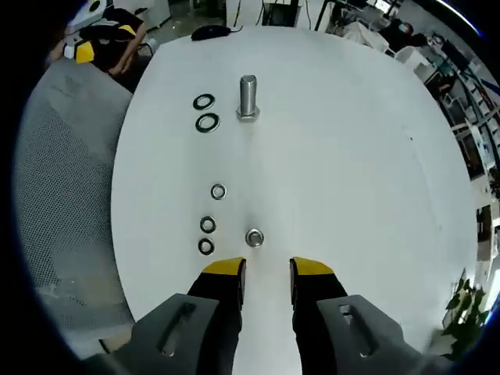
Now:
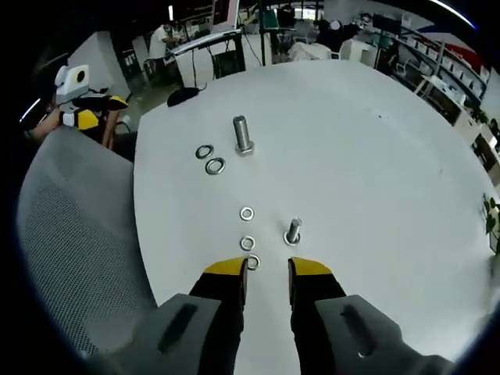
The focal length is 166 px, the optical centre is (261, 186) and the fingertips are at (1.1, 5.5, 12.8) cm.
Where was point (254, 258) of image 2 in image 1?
[209, 242]
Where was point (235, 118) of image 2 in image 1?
[244, 77]
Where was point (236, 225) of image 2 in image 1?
[203, 200]
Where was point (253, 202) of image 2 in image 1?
[232, 180]
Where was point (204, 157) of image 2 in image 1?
[201, 108]
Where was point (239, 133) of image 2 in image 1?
[244, 95]
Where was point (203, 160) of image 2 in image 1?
[199, 112]
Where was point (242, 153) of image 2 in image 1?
[242, 118]
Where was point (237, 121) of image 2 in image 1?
[245, 81]
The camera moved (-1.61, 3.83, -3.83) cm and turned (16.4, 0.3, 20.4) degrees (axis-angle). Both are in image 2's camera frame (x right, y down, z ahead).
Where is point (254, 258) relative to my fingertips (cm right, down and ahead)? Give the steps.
In image 1: (209, 242)
Lens distortion: small
With the camera's turn undone = (209, 242) rotated by (-16.4, -0.3, -20.4) degrees = (235, 320)
Shift in y = 320 - 258 = 62 px
Pixels from centre = 320 - 186 = 134 px
Depth = (focal length * move down - pixels from centre * move ahead) / shift = (166 * 3.83 - 134 * (-3.83)) / 62 = (635.78 - (-513.22)) / 62 = 1149 / 62 = 18.5 cm
Right of the camera ≈ -0.9 cm
Down from the camera ≈ 8.7 cm
From the fingertips = (right, down, depth) - fingertips = (-0.9, 8.7, 18.5) - (1.1, 5.5, 12.8) = (-2.0, 3.2, 5.7) cm
Between the fingers? no
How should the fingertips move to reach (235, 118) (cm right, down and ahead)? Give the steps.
In image 1: (244, 77)
Lens distortion: too large to triangulate
Estimated depth ≈ 22.8 cm
Right of the camera ≈ -3.8 cm
Down from the camera ≈ -10.0 cm
From the fingertips = (right, down, depth) - fingertips = (-3.8, -10.0, 22.8) - (1.1, 5.5, 12.8) = (-4.9, -15.5, 10.0) cm
Between the fingers? no
